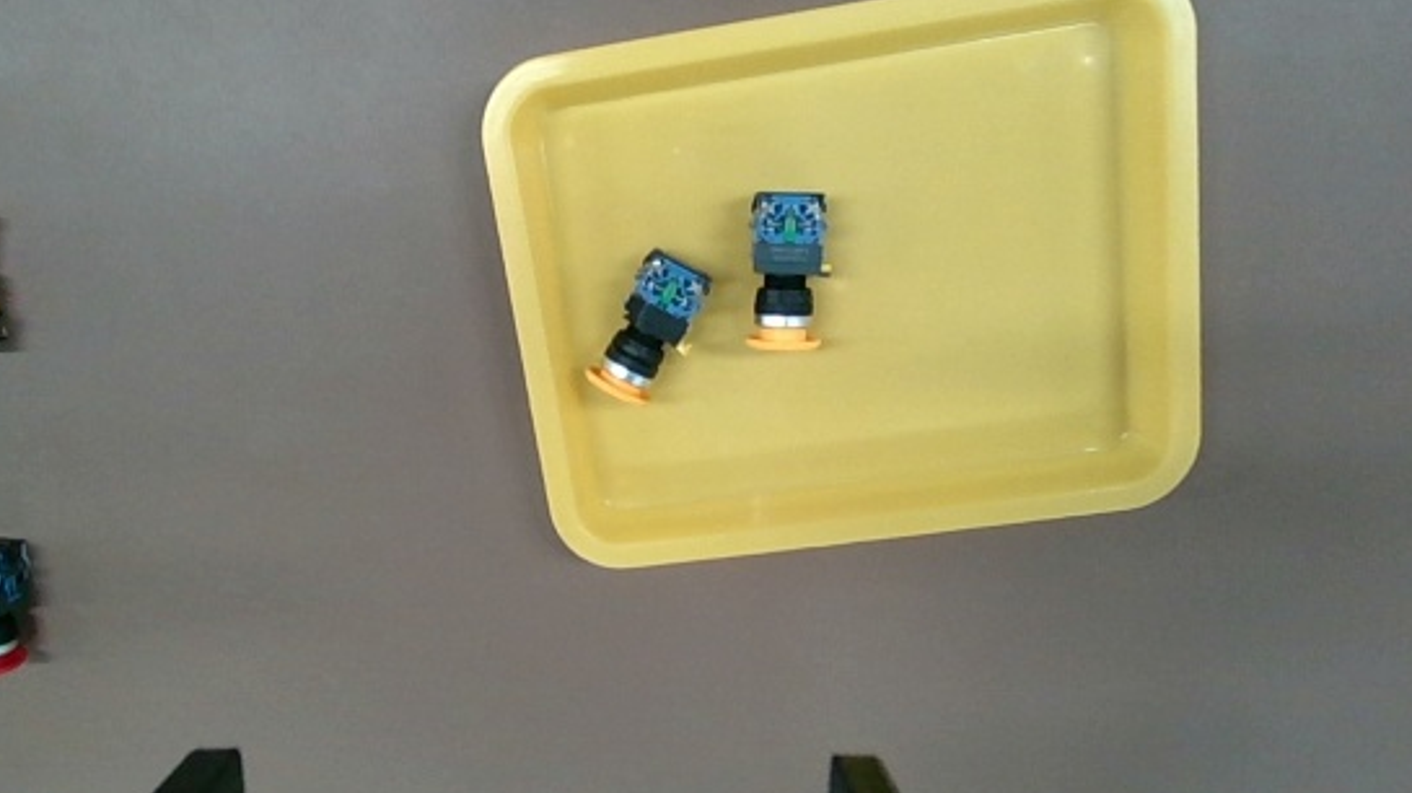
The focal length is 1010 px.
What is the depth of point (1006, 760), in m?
0.583
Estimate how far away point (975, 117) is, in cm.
49.5
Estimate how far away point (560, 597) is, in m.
0.579
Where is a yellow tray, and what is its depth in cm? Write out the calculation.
Pixel: (1027, 182)
Opposite edges: (516, 335), (1198, 221)
Size in the image = sqrt((1198 - 516)^2 + (335 - 221)^2) = 691 px
Actual size: about 33.6 cm
Depth = focal length * actual size / size in the image = 1010 * 33.6 / 691 = 49.1 cm
